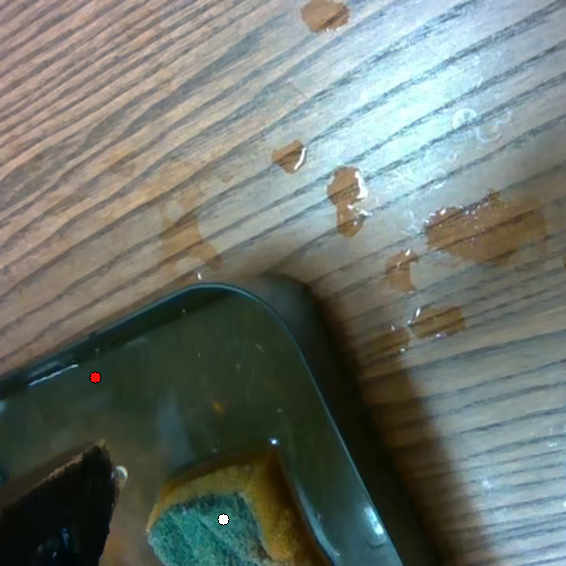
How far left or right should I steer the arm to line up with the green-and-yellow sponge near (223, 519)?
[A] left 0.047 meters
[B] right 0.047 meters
A
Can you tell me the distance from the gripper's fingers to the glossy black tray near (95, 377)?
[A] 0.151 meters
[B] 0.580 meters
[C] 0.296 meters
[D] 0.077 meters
A
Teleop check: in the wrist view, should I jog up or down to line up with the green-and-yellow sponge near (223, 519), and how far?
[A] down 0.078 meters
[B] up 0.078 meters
A
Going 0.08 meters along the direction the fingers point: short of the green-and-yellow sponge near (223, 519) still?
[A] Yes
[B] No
B
